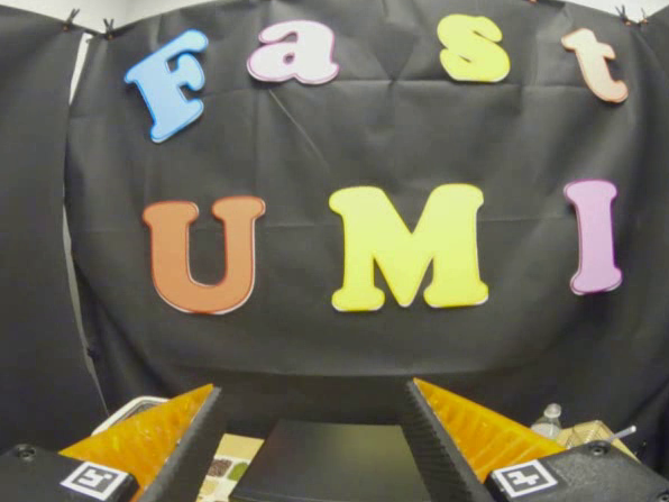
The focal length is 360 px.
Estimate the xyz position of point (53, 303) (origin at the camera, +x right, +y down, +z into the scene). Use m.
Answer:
(-0.669, 0.148, 0.660)

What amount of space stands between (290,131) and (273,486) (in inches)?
30.15

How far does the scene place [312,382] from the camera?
757 millimetres

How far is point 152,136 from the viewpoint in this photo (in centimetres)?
76.0

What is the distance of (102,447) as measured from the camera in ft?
0.245

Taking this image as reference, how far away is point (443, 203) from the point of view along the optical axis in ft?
2.442

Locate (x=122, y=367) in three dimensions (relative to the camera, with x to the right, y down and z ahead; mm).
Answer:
(-544, 352, 774)

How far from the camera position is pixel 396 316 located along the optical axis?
0.756 meters

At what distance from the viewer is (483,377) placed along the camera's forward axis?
72.9 centimetres

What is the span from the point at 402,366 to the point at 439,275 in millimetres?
241

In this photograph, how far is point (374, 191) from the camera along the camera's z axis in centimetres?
75.5

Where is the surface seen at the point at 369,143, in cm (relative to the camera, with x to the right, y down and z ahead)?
(7.8, -26.5, 74.5)

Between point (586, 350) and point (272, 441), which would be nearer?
point (272, 441)

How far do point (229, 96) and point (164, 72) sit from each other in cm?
21.1

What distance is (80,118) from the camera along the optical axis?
71.0 cm

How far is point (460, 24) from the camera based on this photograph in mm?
678

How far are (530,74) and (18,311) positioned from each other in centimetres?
134.4

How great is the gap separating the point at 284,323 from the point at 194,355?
0.237 meters

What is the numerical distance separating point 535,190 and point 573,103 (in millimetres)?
284

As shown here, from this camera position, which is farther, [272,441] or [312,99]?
[312,99]

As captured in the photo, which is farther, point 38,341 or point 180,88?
point 180,88
